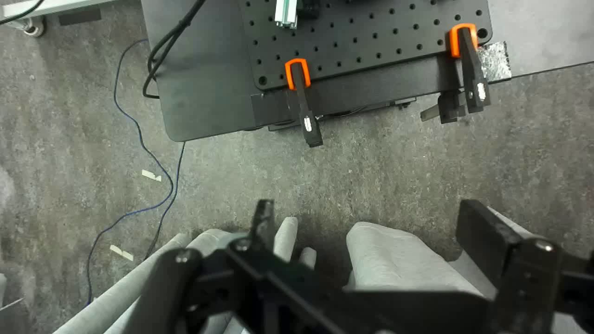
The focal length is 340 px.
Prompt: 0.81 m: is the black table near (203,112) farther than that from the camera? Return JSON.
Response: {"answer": false}

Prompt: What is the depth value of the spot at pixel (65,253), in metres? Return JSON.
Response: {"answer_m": 1.75}

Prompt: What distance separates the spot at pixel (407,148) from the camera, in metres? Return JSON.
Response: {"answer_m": 1.46}

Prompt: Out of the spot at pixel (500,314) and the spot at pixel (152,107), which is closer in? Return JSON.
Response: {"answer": "spot at pixel (500,314)"}

